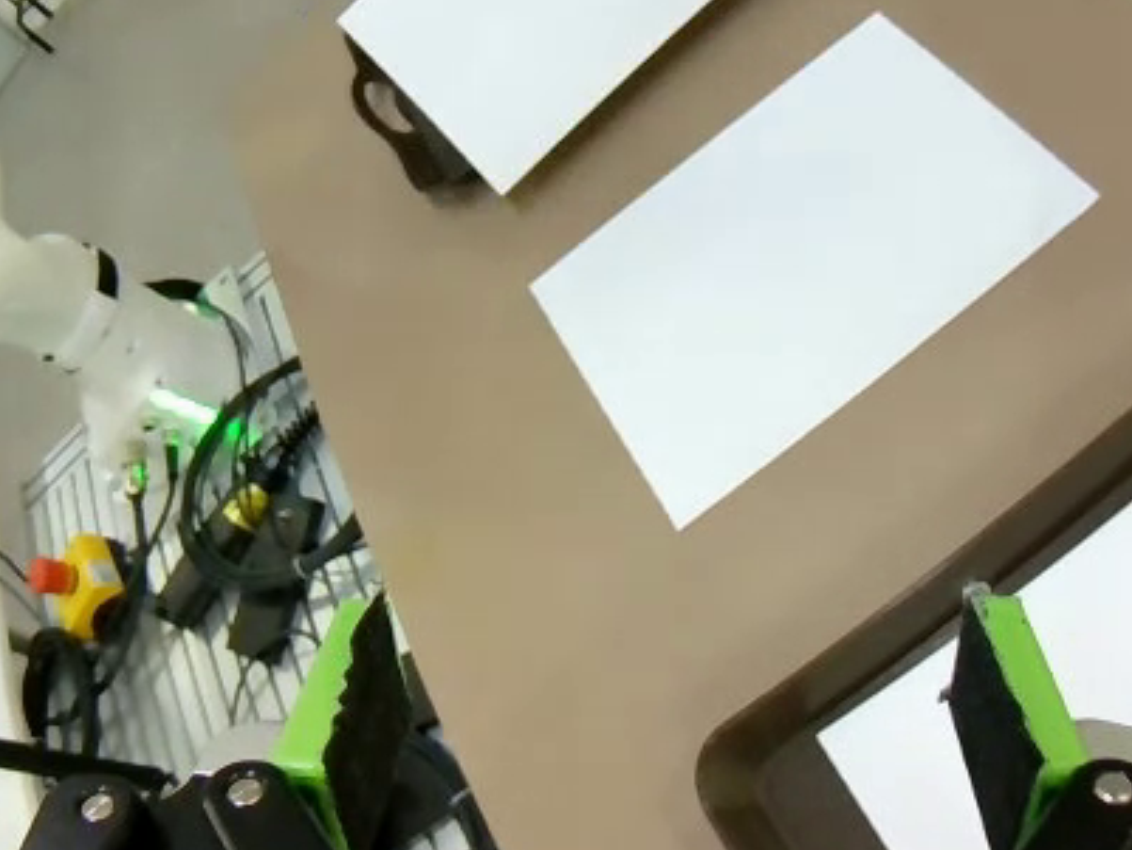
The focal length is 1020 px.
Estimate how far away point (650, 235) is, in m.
0.644
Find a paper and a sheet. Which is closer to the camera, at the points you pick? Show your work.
Paper: pixel (503, 35), depth ≈ 71.9 cm
Sheet: pixel (797, 258), depth ≈ 59.1 cm
Compare the depths: 59.1 < 71.9
Answer: sheet
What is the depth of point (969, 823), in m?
0.409
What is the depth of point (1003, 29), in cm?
60.0
